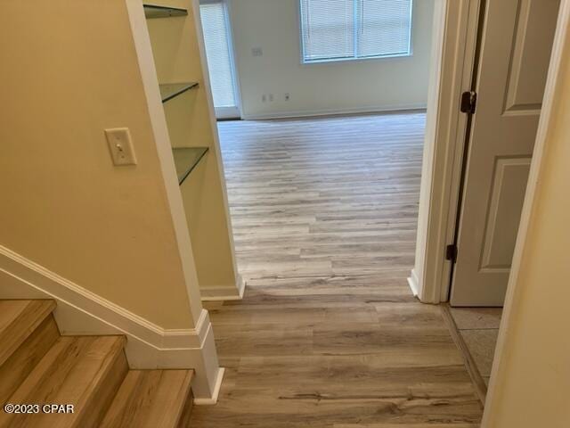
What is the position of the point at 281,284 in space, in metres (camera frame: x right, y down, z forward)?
(-0.02, 0.44, 2.45)

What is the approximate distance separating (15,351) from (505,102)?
214cm

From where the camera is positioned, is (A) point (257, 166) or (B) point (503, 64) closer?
(B) point (503, 64)

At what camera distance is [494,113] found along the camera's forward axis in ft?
5.62

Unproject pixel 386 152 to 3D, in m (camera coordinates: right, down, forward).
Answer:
(1.23, -0.74, 4.81)

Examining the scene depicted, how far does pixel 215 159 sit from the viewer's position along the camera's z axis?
6.61 ft

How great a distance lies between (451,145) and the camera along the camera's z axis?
5.97ft

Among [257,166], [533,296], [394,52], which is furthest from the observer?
[394,52]

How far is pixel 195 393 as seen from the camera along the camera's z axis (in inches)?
66.4

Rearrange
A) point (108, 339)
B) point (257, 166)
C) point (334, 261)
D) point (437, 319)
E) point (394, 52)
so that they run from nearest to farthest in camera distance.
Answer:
point (108, 339) < point (437, 319) < point (334, 261) < point (257, 166) < point (394, 52)

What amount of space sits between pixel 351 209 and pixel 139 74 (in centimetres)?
248

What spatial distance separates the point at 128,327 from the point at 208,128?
97 centimetres

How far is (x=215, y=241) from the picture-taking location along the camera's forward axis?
7.29 ft

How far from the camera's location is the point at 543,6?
4.99ft

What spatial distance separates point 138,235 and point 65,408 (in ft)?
1.97

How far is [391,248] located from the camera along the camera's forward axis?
108 inches

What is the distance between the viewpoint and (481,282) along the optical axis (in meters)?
2.07

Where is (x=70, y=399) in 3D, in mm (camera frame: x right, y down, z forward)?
(-715, 619, 1319)

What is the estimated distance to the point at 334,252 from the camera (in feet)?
9.04

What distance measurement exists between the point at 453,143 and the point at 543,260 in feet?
3.02

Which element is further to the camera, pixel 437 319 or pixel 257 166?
pixel 257 166

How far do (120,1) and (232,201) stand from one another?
2.72 m

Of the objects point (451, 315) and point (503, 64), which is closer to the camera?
point (503, 64)
